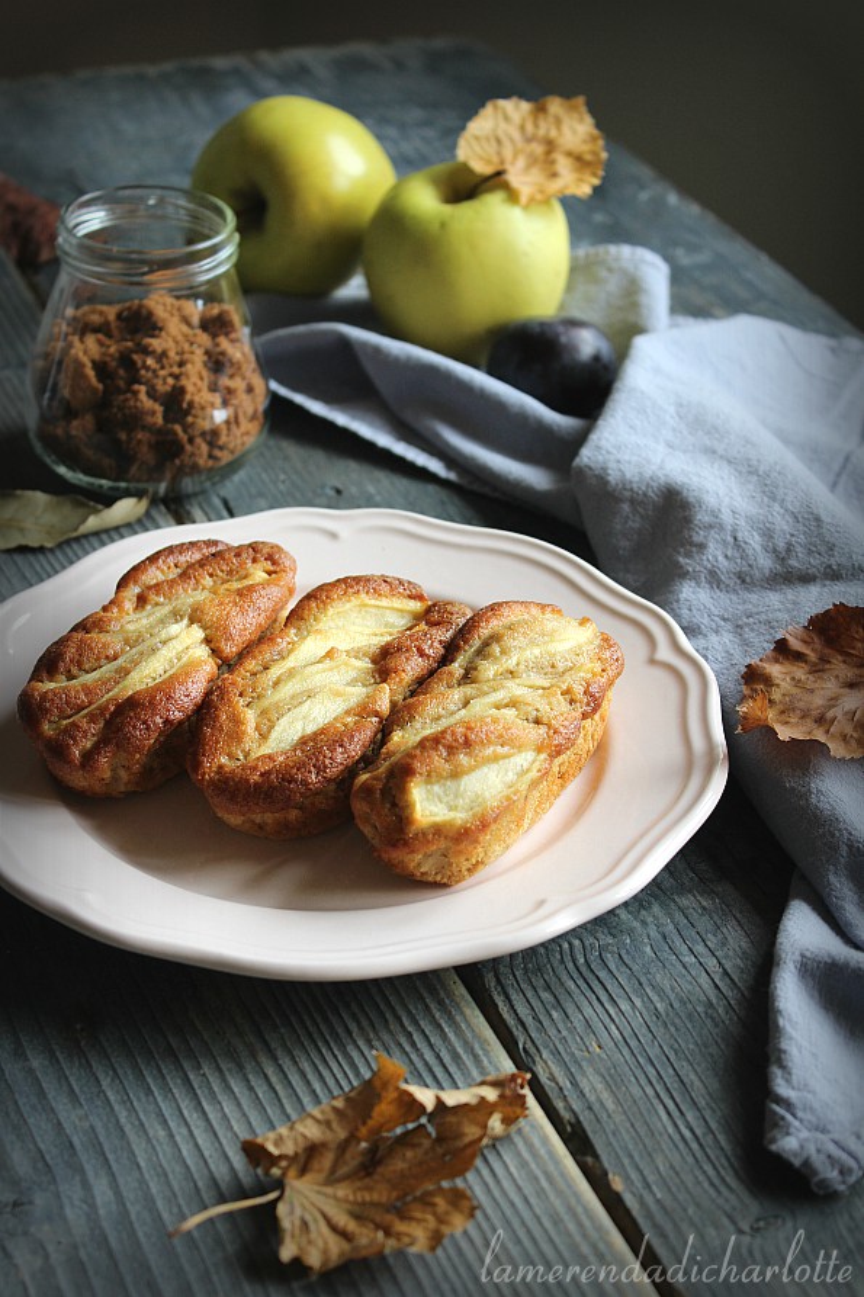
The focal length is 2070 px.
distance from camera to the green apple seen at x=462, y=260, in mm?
753mm
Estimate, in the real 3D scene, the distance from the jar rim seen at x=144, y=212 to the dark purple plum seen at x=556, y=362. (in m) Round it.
0.16m
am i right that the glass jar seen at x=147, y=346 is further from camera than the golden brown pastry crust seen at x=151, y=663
Yes
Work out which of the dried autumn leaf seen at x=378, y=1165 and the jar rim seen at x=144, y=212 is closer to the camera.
The dried autumn leaf
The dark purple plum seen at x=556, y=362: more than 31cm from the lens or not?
Yes
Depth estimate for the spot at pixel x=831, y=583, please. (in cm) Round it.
66cm
